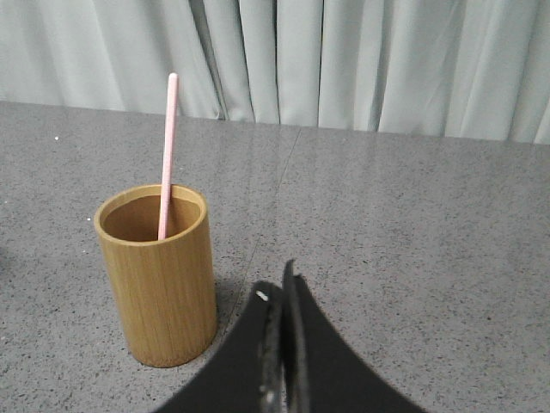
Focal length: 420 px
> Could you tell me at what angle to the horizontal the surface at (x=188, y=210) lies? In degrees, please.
82 deg
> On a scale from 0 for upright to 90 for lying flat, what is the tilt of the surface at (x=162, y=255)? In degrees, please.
0 deg
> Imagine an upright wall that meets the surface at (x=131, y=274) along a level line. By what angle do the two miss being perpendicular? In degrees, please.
89 deg
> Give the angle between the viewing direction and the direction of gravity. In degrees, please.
56 deg
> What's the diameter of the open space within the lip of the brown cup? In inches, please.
3.0 inches
